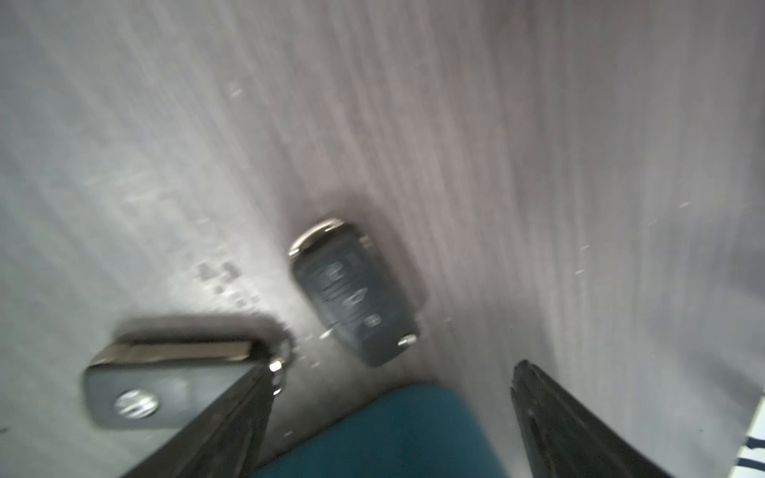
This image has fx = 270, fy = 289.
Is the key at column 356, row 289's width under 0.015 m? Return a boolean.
false

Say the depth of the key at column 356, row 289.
0.109 m

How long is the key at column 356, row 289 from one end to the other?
0.067 m

